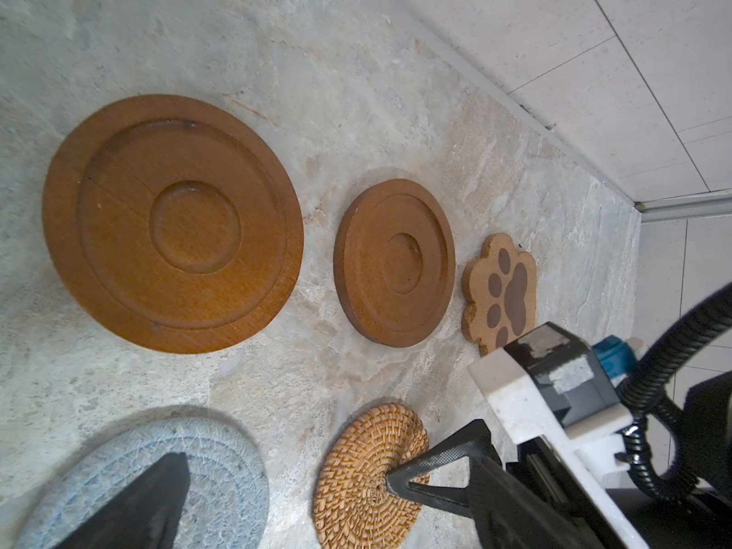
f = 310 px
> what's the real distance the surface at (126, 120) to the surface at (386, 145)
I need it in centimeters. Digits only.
16
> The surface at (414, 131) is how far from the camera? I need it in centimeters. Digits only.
24
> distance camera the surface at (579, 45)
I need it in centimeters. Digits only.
30
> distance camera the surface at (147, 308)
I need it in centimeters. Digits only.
13
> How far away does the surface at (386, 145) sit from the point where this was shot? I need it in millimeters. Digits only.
227
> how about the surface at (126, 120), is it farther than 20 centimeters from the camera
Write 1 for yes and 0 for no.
0
